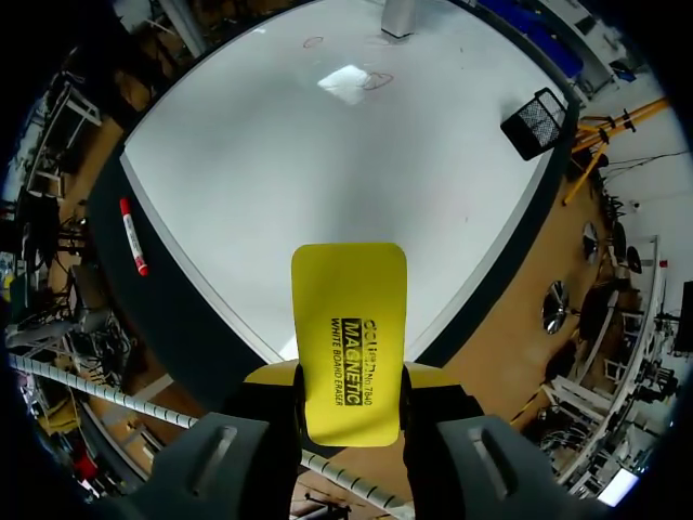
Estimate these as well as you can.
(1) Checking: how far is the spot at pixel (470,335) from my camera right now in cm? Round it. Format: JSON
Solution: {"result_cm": 25}
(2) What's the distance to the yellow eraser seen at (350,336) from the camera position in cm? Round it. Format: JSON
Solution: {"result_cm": 8}
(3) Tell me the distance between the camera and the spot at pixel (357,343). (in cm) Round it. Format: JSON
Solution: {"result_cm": 8}
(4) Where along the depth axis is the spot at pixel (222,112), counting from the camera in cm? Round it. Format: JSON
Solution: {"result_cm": 23}
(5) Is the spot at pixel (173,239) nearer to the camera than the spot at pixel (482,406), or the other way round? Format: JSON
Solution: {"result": "spot at pixel (173,239)"}
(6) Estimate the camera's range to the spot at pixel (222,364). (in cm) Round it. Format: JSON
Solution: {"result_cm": 23}
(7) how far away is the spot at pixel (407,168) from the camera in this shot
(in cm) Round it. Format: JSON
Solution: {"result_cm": 24}
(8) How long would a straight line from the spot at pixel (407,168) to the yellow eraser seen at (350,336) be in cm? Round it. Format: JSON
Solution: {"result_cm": 22}
